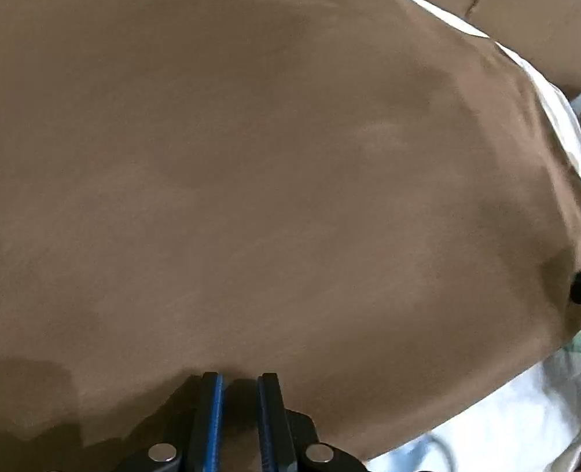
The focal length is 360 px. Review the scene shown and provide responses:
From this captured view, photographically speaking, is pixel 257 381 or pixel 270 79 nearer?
pixel 257 381

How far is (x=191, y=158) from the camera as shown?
0.451 ft

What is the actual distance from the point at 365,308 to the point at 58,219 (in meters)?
0.121

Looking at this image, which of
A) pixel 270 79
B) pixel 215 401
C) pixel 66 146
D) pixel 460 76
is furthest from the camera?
pixel 460 76

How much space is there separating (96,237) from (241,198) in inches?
2.21

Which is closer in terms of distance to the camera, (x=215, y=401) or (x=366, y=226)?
(x=215, y=401)

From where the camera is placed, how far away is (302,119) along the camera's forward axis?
16.3cm

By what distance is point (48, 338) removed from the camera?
9.5cm

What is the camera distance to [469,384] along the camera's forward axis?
0.452 feet

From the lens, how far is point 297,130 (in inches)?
6.29

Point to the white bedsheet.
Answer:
[497,454]

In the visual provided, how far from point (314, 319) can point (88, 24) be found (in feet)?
0.639

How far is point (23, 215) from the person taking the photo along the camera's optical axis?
0.107 m

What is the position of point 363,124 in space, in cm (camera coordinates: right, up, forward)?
(3.8, 5.7, 17.5)

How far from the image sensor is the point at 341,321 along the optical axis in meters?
0.130

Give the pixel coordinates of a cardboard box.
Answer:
(544, 21)

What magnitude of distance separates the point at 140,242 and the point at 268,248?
4.6 centimetres

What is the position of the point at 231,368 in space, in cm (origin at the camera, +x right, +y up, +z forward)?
(-1.9, -4.4, 11.2)

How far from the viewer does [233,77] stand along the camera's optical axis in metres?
0.162
